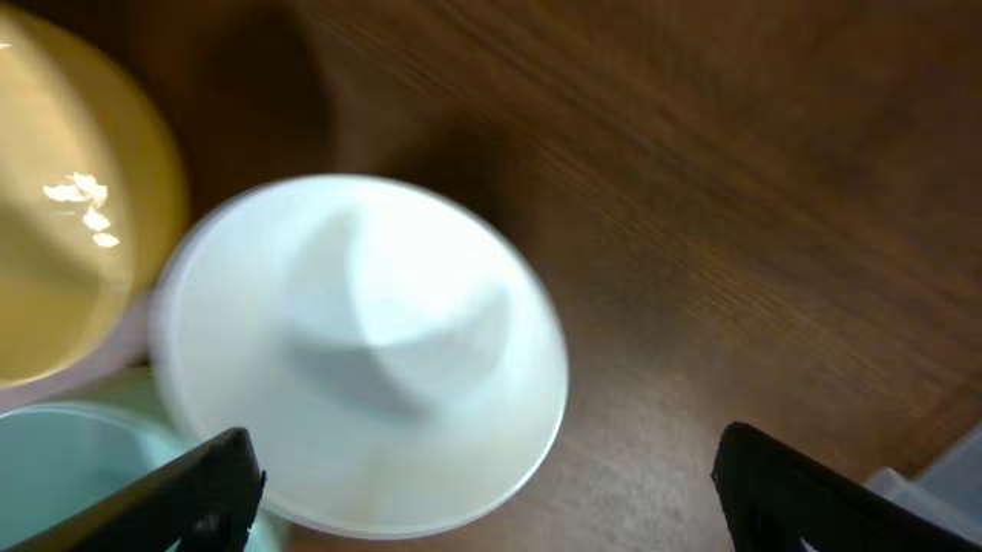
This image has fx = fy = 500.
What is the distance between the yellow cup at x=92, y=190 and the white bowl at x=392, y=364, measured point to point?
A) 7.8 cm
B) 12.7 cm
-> B
